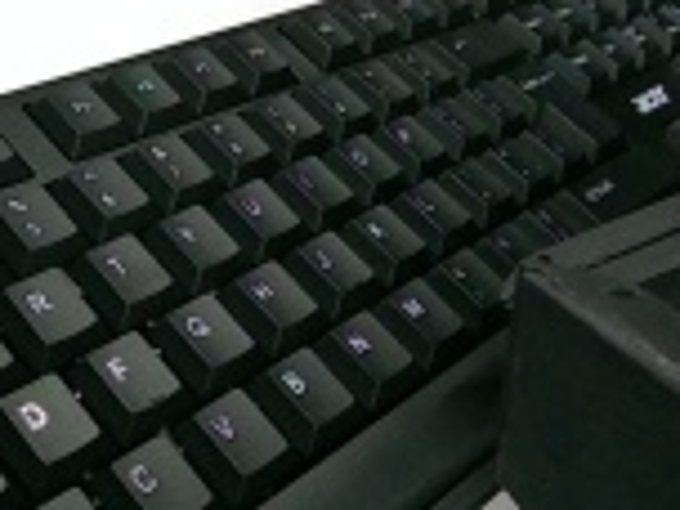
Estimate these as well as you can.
real distance the spot at column 503, row 503 to the spot at column 131, row 261: 9.1 centimetres
the spot at column 655, row 400-the spot at column 131, row 261 closer to camera: The spot at column 655, row 400
the spot at column 592, row 351 vs the spot at column 216, row 489 farther: The spot at column 216, row 489
Distance (the spot at column 655, row 400, the spot at column 55, row 409): 10.2 centimetres
the spot at column 503, row 503 camera distance: 20.9 centimetres
the spot at column 55, row 409 distance to camera: 15.6 centimetres
depth of the spot at column 24, row 216: 17.9 centimetres
3D dist the spot at column 24, row 216 to the spot at column 216, row 489: 6.3 centimetres
